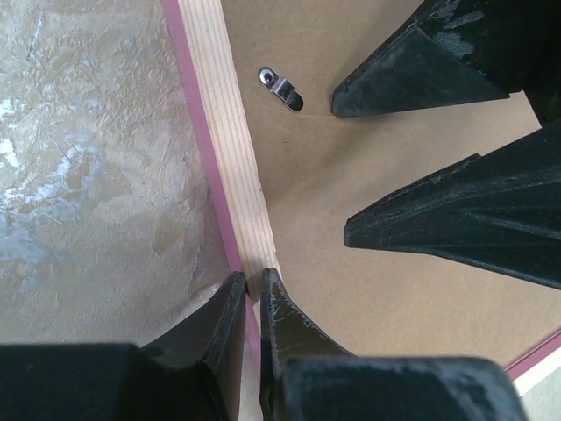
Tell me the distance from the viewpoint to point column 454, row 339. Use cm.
Roughly 22.9 cm from the viewpoint.
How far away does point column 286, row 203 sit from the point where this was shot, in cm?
That's 16.8 cm.
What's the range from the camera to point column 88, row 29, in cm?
13.1 cm from the camera.
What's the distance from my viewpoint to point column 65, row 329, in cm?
13.7 cm or so.
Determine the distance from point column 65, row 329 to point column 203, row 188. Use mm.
Estimated: 74 mm.
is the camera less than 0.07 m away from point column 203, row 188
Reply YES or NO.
NO.
